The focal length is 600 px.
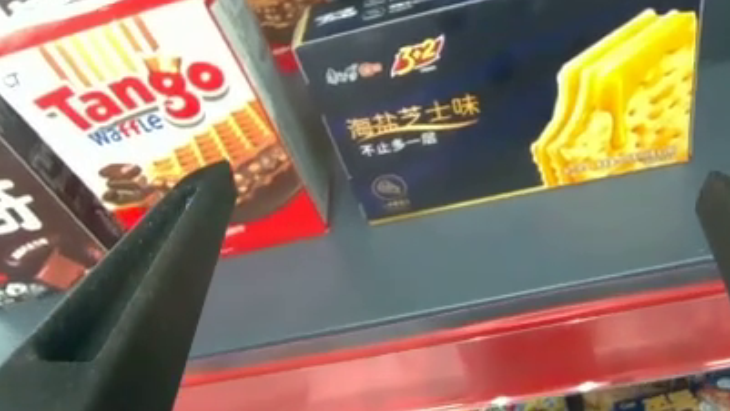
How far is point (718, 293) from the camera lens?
22.4cm

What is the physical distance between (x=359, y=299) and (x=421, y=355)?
40 mm

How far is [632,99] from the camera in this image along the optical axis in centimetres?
24.7

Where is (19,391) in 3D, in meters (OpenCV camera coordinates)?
(-0.043, 0.023, 0.076)

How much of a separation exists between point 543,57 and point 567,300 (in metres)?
0.10

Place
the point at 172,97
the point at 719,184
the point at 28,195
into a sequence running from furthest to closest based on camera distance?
the point at 28,195, the point at 172,97, the point at 719,184

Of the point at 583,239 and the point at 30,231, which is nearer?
the point at 583,239

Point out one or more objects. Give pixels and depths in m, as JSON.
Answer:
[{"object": "navy cracker box", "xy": [510, 70], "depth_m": 0.243}, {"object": "wafer box", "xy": [148, 104], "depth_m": 0.248}]

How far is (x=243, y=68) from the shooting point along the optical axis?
236 millimetres

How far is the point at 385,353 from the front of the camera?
0.26m

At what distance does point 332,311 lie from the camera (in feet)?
0.90

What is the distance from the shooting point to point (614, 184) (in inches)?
10.79

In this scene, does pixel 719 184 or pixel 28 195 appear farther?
pixel 28 195

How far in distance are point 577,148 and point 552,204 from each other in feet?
0.10

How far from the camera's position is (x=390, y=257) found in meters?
0.29

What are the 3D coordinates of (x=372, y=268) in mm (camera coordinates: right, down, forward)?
(5, 30, 285)

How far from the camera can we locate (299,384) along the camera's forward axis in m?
0.27

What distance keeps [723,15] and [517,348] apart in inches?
9.91
